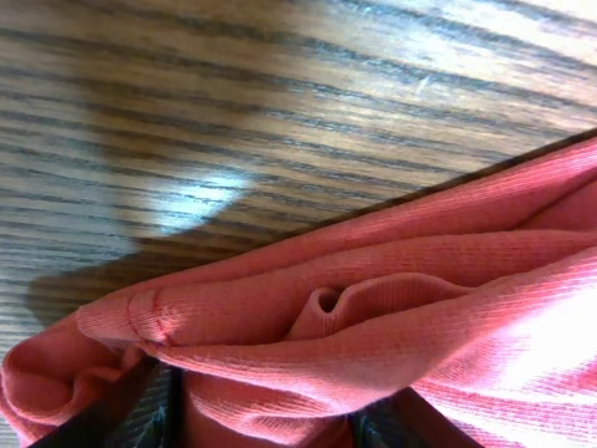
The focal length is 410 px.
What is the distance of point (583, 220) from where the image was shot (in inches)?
3.01

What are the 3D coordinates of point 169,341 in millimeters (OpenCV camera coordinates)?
(-25, 22, 75)

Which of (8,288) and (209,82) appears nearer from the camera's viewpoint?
(209,82)

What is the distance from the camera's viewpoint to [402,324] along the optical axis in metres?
0.07

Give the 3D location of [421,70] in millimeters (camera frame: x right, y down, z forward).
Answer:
(19, -25, 67)

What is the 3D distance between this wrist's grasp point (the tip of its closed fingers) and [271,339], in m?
0.02

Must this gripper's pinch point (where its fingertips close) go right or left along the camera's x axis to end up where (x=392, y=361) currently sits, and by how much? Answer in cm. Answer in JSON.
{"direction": "right", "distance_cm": 2.4}

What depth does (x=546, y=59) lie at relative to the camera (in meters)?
0.07

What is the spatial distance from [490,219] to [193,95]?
0.194 ft

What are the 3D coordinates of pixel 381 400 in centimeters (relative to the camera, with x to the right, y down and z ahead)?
(1.4, 3.1, 7.2)

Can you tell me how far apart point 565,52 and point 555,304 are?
0.04 meters

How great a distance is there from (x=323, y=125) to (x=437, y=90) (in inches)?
0.76

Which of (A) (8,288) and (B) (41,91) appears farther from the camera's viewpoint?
(A) (8,288)

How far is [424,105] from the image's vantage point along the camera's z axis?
0.231ft

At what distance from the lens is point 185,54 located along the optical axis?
60mm

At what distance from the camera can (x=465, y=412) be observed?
0.09 m

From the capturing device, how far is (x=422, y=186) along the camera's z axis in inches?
3.17

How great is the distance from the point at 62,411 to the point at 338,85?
83 millimetres

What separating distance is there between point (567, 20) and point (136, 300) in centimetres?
8.7

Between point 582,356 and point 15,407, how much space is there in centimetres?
11.0

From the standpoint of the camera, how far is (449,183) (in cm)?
8.1

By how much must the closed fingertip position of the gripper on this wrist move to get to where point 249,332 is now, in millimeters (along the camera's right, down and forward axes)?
(0, -13, -19)

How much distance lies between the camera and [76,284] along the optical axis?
0.280ft
